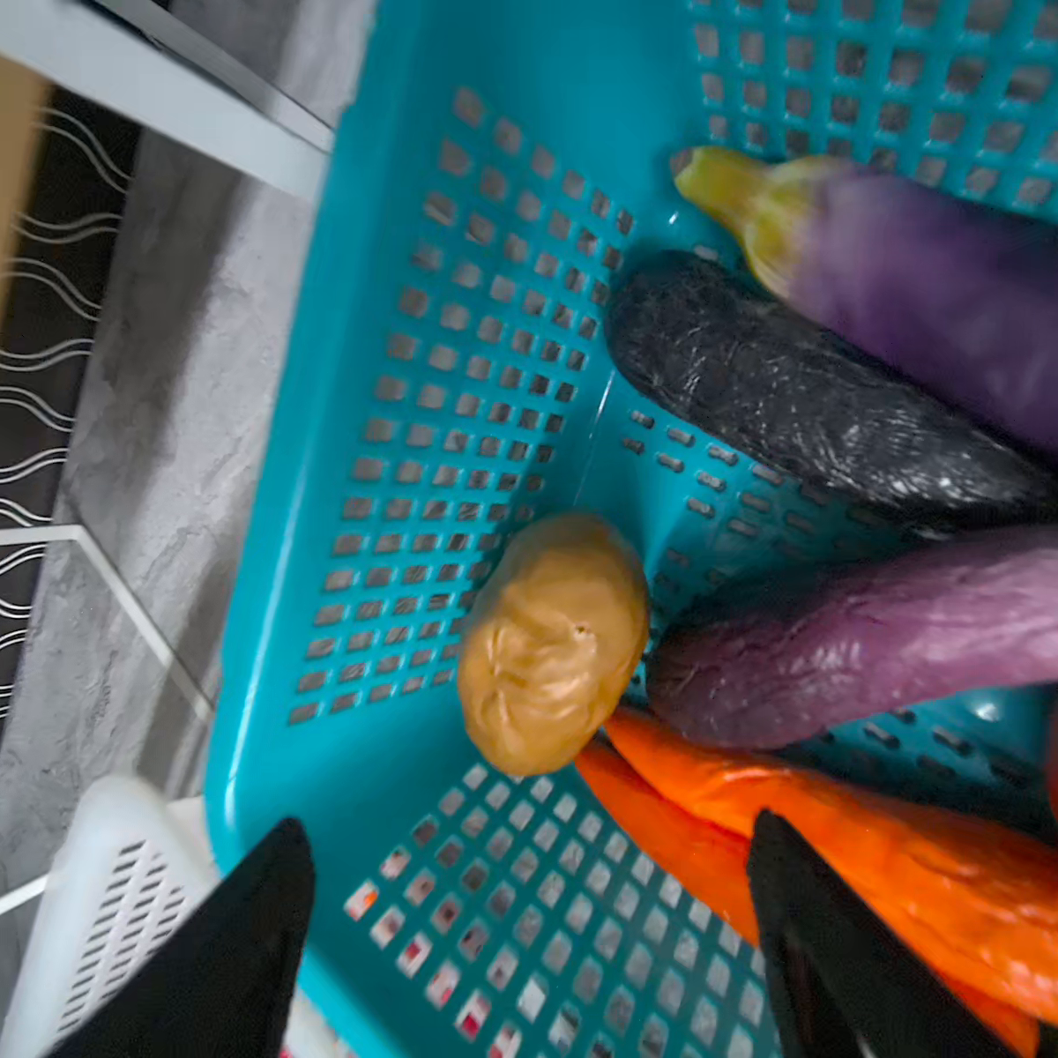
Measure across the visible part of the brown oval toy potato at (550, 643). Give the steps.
True span ≈ 7.7 cm
Endpoints: (484, 754), (616, 534)
Apparent span = √((616 - 484)² + (754 - 534)²) = 257 px
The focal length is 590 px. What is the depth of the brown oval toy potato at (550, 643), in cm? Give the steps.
Depth = focal length · true span / apparent span = 590 · 7.7 / 257 = 17.7 cm
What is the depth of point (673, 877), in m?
0.201
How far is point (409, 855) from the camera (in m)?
0.185
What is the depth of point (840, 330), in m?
0.149
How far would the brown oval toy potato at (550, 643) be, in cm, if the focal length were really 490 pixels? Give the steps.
Depth = focal length · true span / apparent span = 490 · 7.7 / 257 = 14.7 cm
